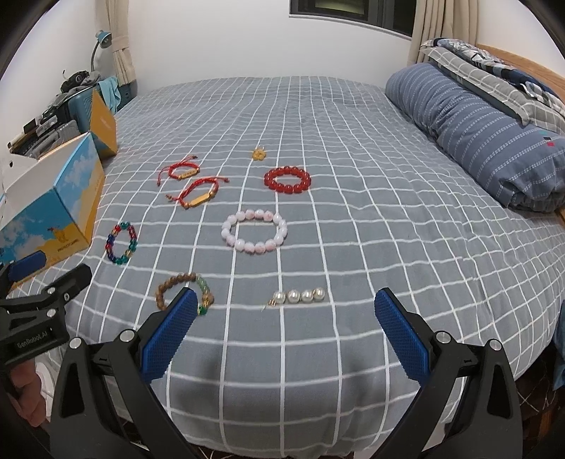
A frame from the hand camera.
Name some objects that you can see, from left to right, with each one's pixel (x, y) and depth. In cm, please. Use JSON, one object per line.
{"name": "multicolored bead bracelet", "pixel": [124, 258], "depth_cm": 22.2}
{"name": "red string bracelet", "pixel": [195, 169], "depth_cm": 36.0}
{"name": "red string bracelet", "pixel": [204, 197], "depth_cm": 28.8}
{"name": "multicolored bead bracelet", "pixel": [207, 298], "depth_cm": 18.8}
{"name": "pearl hair clip", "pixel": [240, 245], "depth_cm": 23.9}
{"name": "red bead bracelet", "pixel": [270, 181], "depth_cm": 32.5}
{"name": "pearl hair clip", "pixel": [318, 294], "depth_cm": 20.1}

